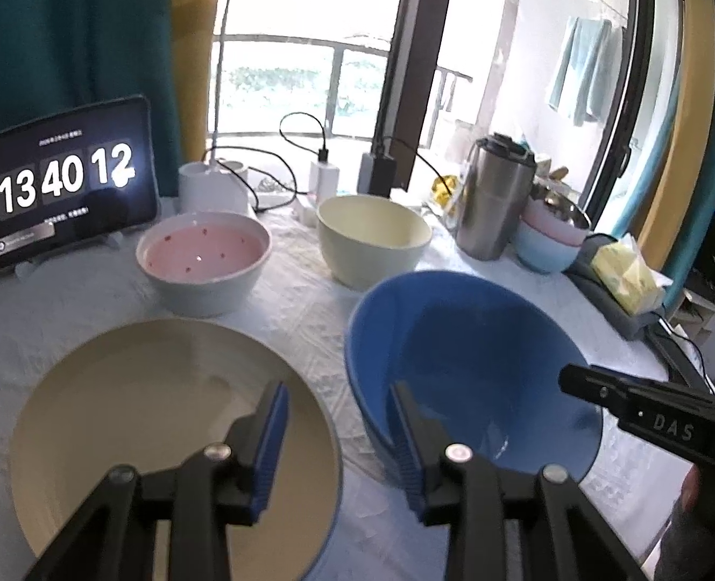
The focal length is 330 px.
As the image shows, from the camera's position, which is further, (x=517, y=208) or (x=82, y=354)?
(x=517, y=208)

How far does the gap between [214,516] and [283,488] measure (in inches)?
4.45

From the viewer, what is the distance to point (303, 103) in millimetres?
1737

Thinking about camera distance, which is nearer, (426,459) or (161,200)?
(426,459)

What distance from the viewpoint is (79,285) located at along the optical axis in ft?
0.807

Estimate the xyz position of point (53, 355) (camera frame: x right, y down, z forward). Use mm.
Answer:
(-247, 50, 179)

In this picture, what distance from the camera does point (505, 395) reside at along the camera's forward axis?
0.222 meters

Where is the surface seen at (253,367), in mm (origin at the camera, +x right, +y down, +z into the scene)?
(-67, 50, 203)

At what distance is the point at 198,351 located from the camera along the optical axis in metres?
0.207

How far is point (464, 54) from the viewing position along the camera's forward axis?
1.762 m

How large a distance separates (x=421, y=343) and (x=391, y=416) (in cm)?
13.3

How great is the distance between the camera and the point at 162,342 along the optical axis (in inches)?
7.82

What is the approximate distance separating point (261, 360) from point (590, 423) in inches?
8.29

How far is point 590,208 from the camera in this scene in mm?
913

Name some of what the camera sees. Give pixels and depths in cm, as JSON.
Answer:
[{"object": "large blue ceramic bowl", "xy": [471, 371], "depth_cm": 24.0}, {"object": "cream round plate", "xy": [164, 419], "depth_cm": 17.5}]

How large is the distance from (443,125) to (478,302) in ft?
7.295

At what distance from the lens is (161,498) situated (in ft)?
0.192

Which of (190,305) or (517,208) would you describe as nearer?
(190,305)
